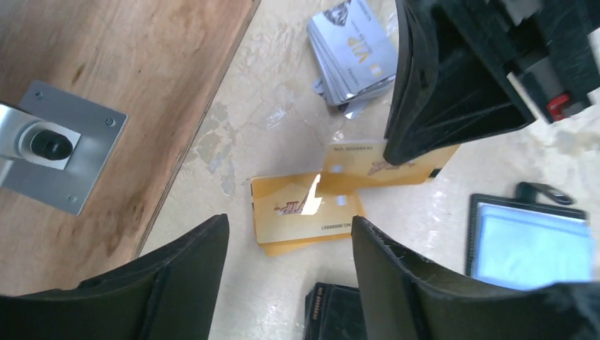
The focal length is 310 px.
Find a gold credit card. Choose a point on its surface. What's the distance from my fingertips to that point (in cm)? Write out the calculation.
Where the fingertips would meet: at (288, 222), depth ≈ 14.8 cm
Gold credit card: at (296, 216), depth ≈ 25.8 cm
Forward = object depth - fingertip depth = 25.8 - 14.8 = 11.0 cm
Right of the fingertips ≈ 0.1 cm
Down from the fingertips ≈ 1.3 cm
Straight-line distance = sqrt(forward^2 + right^2 + down^2) = sqrt(11.0^2 + 0.1^2 + 1.3^2) = 11.1 cm
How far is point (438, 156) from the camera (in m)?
0.208
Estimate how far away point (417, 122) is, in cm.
16.0
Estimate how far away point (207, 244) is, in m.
0.114
